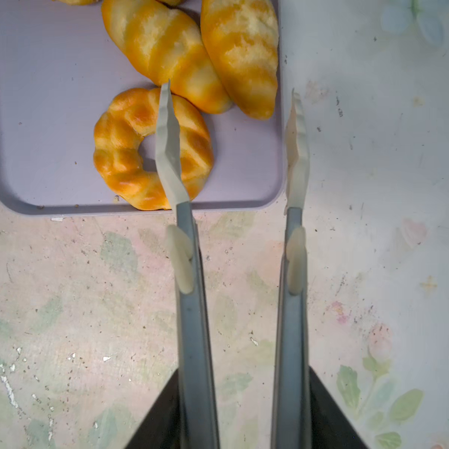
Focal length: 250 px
Prompt: Along the direction of approach, how far does the croissant at pixel x=155, y=33 lie ahead of the tips?
Response: about 20.3 cm

Prompt: How far should the fingers shift up or down, in the wrist frame, to be in line with the croissant at pixel x=155, y=33?
Response: up 13.4 cm

Prompt: Where's the croissant at pixel x=155, y=33 relative to the claw, left or right?
Response: left

